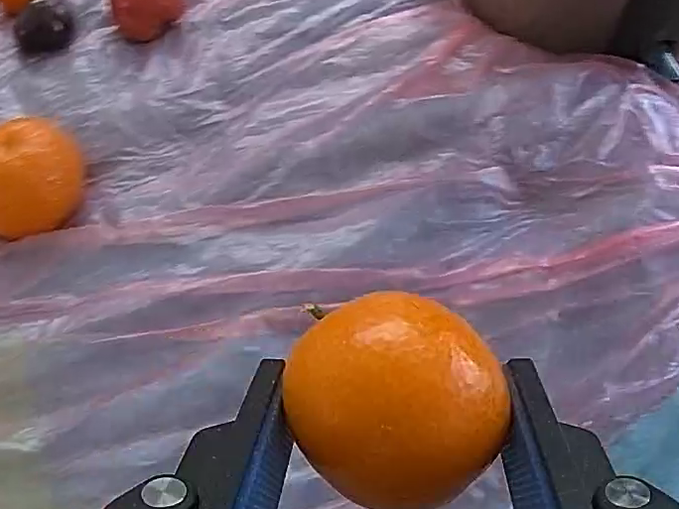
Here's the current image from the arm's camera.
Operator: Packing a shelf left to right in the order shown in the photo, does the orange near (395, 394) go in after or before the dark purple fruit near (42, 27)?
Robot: after
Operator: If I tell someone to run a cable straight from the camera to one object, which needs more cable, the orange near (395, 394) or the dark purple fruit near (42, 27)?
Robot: the dark purple fruit
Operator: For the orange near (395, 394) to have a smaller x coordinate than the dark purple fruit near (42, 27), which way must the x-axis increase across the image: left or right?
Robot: left
